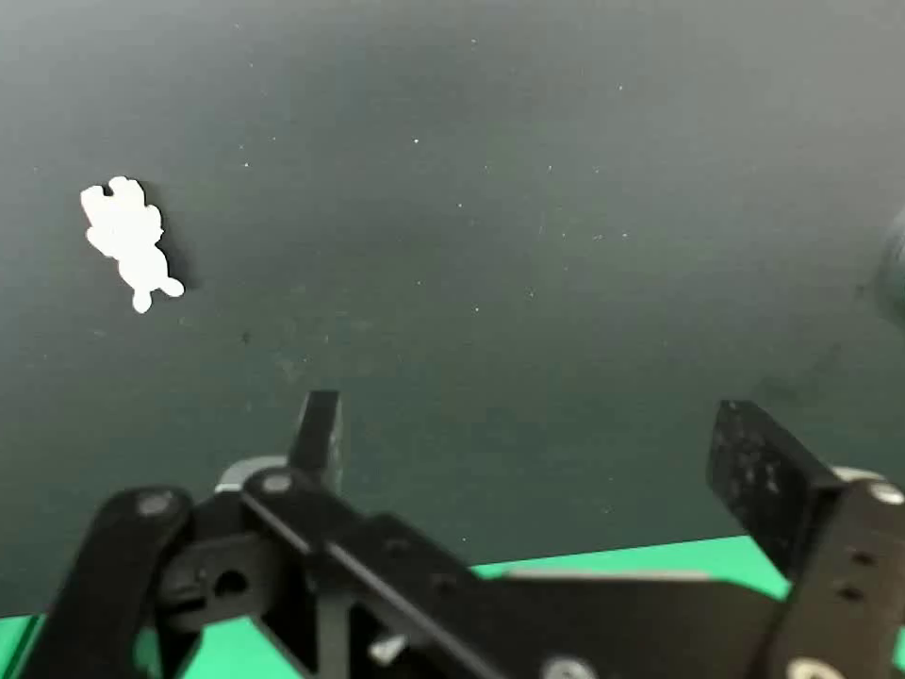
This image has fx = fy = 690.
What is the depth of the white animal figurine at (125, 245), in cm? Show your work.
True span ≈ 4.4 cm
Edges: (105, 255), (161, 228)
Span in pixels = sqrt((161 - 105)^2 + (255 - 228)^2) = 62 px
Depth = focal length * true span / span in pixels = 690 * 4.4 / 62 = 49.0 cm
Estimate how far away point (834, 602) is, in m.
0.08
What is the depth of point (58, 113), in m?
0.46
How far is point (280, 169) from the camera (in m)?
0.49
